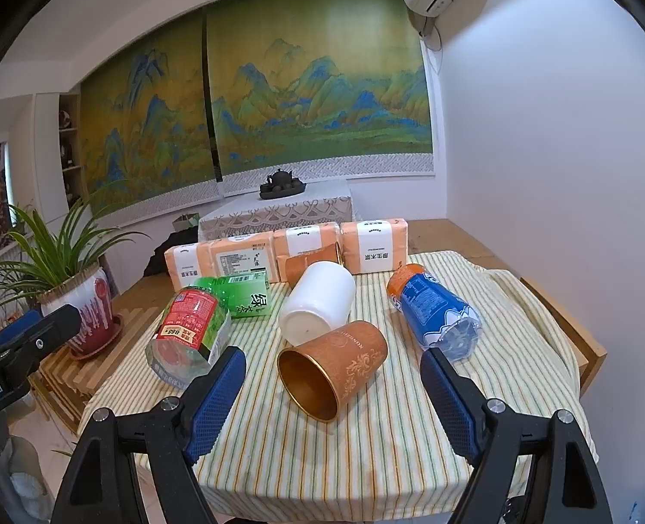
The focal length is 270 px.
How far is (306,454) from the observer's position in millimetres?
176

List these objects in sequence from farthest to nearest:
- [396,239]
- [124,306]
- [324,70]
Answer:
1. [324,70]
2. [124,306]
3. [396,239]

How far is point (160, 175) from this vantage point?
1.735m

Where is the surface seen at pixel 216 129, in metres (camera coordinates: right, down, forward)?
(-0.759, -0.951, 1.623)

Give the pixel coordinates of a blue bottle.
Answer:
(433, 311)

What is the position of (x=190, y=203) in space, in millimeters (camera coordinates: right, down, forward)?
(-1011, -458, 1821)

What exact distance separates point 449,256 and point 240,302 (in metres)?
0.385

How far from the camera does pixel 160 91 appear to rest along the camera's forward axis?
145.7cm

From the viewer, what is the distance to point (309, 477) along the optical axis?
6.12 inches

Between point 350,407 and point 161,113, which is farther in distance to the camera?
point 161,113

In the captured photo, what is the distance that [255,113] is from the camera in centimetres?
158.0

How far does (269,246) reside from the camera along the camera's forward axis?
445mm

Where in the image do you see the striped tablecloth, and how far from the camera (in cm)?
(373, 454), 16.9 cm

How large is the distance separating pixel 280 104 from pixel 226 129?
41.6 centimetres

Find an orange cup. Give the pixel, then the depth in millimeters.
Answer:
(334, 373), 185 millimeters

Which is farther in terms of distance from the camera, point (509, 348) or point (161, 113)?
point (161, 113)

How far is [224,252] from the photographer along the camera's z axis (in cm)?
44.9

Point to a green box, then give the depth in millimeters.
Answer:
(244, 296), 354 millimeters

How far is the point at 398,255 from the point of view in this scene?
444 millimetres

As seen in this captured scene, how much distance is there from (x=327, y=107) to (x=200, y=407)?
72.35 inches

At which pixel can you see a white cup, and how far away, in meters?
[319,300], 0.275 meters

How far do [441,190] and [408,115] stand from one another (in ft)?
1.918
